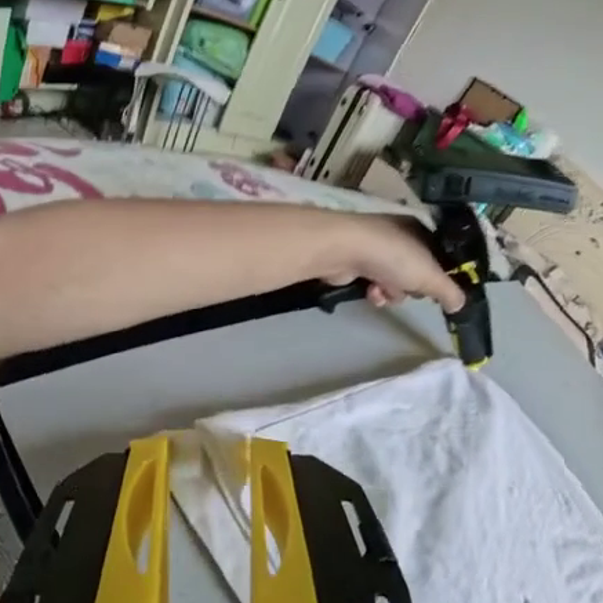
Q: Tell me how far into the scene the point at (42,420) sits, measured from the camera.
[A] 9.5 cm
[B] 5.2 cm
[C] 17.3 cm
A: C
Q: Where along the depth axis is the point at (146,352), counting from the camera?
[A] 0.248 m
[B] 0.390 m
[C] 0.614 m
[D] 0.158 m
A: A
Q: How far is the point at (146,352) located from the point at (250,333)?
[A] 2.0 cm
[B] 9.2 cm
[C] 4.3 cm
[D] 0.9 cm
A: B
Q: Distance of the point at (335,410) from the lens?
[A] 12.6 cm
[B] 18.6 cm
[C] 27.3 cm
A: C
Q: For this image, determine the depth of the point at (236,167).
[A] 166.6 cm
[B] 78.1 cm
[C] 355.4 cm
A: B
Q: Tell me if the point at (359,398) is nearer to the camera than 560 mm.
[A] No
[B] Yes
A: B
